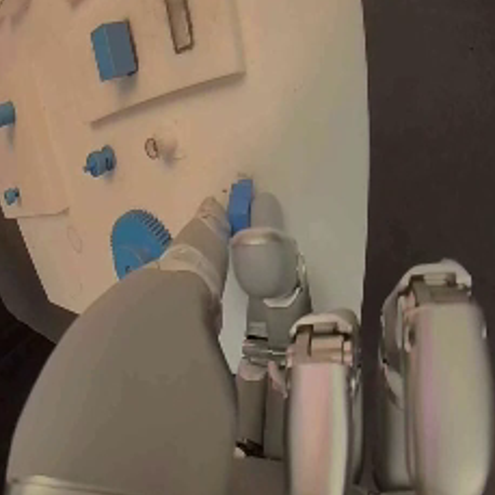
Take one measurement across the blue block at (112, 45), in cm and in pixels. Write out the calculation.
Actual span ≈ 2.4 cm
Endpoints: (107, 25), (121, 77)
Span in the image = sqrt((121 - 107)^2 + (77 - 25)^2) = 54 px
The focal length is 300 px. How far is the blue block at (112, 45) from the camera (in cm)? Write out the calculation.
Distance = focal length * actual span / span in the image = 300 * 2.4 / 54 = 13.3 cm
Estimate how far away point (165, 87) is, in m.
0.139
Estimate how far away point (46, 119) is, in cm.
20.6
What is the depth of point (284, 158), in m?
0.134
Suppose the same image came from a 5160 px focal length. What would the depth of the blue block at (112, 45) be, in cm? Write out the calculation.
Distance = focal length * actual span / span in the image = 5160 * 2.4 / 54 = 229.3 cm
